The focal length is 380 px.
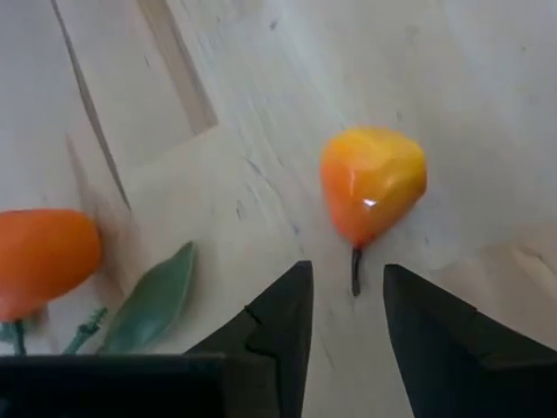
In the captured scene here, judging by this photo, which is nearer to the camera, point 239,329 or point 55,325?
point 239,329

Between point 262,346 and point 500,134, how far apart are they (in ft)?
0.35

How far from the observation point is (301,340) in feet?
0.27

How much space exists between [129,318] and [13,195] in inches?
2.87

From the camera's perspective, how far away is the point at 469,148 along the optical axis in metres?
0.12

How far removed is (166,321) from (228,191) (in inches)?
1.91

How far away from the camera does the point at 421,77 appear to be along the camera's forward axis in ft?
0.42

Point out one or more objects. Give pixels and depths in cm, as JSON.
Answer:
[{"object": "small yellow-orange pear", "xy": [371, 184], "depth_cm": 9.9}, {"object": "leaf", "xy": [158, 302], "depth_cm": 13.2}]

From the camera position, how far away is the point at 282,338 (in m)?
0.06

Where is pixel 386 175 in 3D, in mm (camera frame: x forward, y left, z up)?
(98, -29, 9)

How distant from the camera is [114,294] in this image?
0.459 feet

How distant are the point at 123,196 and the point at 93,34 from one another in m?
0.07

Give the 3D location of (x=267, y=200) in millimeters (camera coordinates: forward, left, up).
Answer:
(132, 4, 3)

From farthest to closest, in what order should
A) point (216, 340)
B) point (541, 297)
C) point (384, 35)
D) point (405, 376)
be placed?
point (384, 35) → point (541, 297) → point (405, 376) → point (216, 340)

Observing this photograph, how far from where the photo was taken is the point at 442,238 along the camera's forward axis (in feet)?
0.38

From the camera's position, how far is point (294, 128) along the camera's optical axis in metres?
0.13

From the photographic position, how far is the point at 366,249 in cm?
12.2

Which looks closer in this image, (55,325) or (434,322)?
(434,322)
